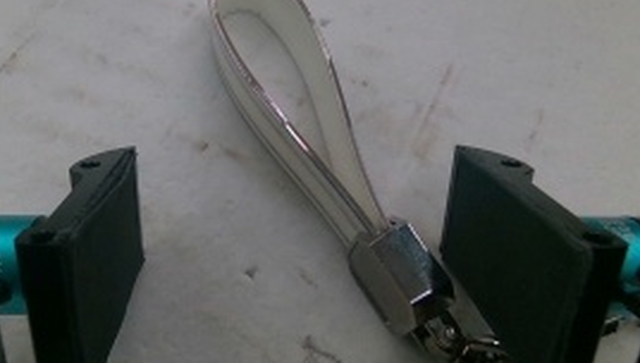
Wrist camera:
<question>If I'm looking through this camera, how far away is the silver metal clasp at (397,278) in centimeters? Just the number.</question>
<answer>8.8</answer>
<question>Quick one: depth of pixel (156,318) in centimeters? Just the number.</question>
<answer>9.6</answer>
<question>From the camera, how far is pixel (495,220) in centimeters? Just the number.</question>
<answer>8.2</answer>
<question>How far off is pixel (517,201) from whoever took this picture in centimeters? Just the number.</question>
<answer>7.7</answer>
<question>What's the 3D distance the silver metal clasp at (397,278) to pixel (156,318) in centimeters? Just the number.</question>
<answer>4.6</answer>
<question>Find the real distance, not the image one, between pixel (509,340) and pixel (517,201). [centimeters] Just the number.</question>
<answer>2.0</answer>
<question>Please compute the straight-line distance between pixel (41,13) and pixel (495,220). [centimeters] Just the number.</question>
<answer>12.1</answer>
